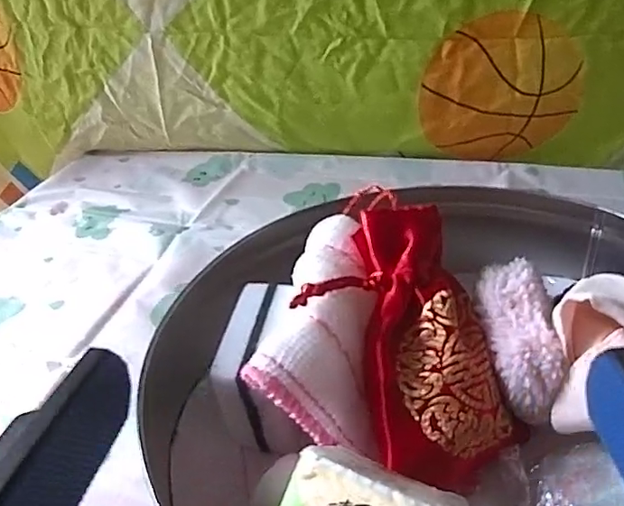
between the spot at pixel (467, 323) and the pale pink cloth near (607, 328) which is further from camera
The spot at pixel (467, 323) is more distant.
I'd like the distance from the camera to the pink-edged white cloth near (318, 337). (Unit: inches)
The pink-edged white cloth near (318, 337) sits about 7.6 in away.
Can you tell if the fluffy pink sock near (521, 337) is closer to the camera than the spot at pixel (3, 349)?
yes
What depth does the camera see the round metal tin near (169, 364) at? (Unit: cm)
Roughly 21.8 cm from the viewpoint.
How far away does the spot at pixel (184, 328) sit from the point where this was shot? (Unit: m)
0.229 m, roughly.
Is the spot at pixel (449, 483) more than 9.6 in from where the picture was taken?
no
